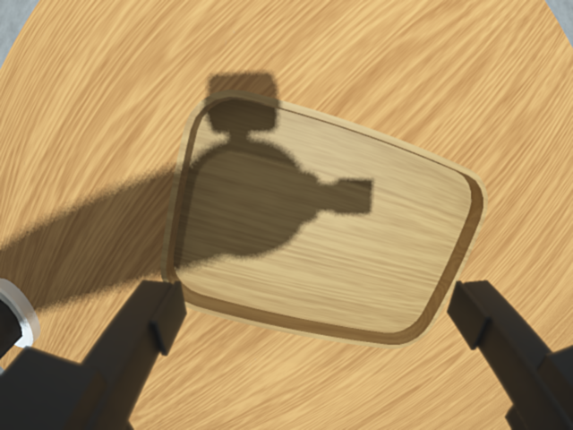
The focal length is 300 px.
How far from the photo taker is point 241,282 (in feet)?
0.75

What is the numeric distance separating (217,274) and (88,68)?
0.20 metres

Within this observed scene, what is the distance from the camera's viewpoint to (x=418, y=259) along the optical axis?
0.746 feet

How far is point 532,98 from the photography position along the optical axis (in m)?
0.19

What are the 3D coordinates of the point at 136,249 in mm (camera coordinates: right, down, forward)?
(-123, 28, 223)

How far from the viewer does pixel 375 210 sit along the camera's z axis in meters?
0.21

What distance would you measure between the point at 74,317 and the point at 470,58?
1.441 ft

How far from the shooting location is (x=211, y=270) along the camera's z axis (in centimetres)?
22.6

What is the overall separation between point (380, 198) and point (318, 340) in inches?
5.45

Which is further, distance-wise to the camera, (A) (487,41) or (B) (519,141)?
(B) (519,141)

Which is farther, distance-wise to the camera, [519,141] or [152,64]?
[519,141]

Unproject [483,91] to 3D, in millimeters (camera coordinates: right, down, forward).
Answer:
(160, -100, 190)

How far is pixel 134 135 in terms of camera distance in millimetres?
196

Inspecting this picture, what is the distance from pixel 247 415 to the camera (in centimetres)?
28.5

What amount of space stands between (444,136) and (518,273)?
0.579ft

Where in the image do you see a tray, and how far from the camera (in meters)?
[315,223], 0.216 meters

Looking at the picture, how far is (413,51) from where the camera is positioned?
183mm
